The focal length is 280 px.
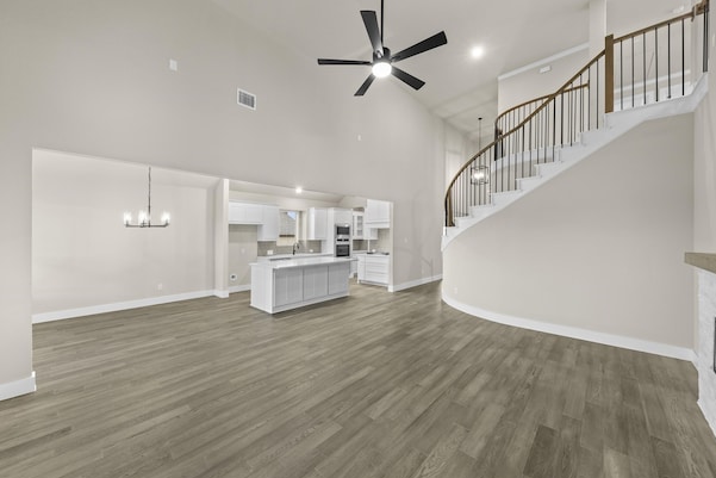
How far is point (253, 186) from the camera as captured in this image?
7.26m

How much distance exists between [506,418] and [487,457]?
498mm

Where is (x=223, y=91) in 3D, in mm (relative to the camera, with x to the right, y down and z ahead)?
(-2019, -2227, 4260)

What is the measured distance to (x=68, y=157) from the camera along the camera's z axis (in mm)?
4822

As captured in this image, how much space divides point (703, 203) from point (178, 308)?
7.77 metres

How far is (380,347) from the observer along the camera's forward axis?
3636 mm

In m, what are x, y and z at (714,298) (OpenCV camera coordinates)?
(2.70, 0.45, 2.11)

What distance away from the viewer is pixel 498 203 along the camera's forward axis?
4.70 metres

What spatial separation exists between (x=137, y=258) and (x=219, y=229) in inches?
63.5

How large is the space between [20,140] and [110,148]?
0.64m

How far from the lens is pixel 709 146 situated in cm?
269

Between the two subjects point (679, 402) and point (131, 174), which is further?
point (131, 174)

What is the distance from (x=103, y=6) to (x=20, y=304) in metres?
3.18

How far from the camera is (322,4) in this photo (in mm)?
4397

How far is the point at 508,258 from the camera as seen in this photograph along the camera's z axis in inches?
180

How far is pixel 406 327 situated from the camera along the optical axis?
14.5 ft

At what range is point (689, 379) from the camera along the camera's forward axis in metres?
2.81

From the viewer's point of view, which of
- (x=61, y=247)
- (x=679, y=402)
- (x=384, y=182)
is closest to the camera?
(x=679, y=402)

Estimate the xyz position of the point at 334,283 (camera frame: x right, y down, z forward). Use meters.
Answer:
(-0.51, 0.96, 6.23)

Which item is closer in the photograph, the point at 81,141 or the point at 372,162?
the point at 81,141

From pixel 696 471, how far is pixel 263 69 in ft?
21.1

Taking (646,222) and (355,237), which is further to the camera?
(355,237)

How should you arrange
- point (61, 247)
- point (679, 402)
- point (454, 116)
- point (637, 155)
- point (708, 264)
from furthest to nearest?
1. point (454, 116)
2. point (61, 247)
3. point (637, 155)
4. point (679, 402)
5. point (708, 264)
